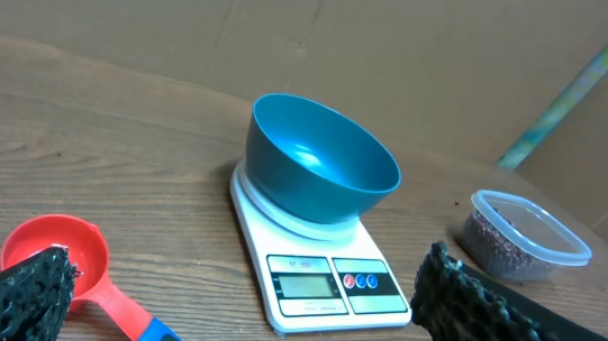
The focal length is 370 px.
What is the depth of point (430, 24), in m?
0.684
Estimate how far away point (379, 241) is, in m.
0.452
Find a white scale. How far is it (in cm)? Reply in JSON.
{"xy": [328, 283], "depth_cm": 33.1}
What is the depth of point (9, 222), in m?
0.277
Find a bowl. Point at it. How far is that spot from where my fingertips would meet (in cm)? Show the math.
Where the fingertips would meet: pixel (247, 268), depth ~ 9.5 cm
Bowl: pixel (335, 165), depth ~ 45.7 cm
Ahead = object depth - fingertip depth = 45.7 - 9.5 = 36.2 cm
Right of the fingertips ~ 10.6 cm
Down from the fingertips ~ -0.1 cm
Total distance = sqrt(ahead**2 + right**2 + down**2) = sqrt(36.2**2 + 10.6**2 + (-0.1)**2) = 37.7 cm
